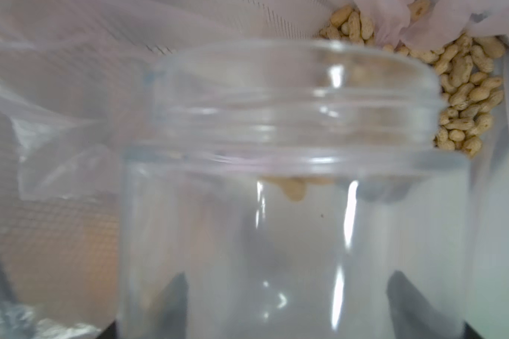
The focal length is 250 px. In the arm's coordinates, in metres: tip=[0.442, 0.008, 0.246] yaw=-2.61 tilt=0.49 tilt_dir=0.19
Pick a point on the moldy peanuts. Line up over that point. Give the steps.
Moldy peanuts: at (463, 87)
Spot straight below the gripper: (379, 136)
Gap right in the picture ≈ 0.068 m
Gap up in the picture ≈ 0.058 m
Picture right, in the arm's axes = (cos(yaw), sin(yaw)) = (cos(-2.61), sin(-2.61)) = (-0.862, -0.507)
Picture up, in the arm's axes = (-sin(yaw), cos(yaw)) = (0.507, -0.862)
Move = gap right × picture right + gap up × picture up = 0.068 × (-0.862, -0.507) + 0.058 × (0.507, -0.862) = (-0.029, -0.084) m
Goal = tip + move = (0.442, 0.008) + (-0.029, -0.084) = (0.413, -0.076) m
Length of the move = √((-0.029)² + (-0.084)²) = 0.089 m
Lined up to begin with (within 0.02 m)? 0.089 ≥ 0.02, so no
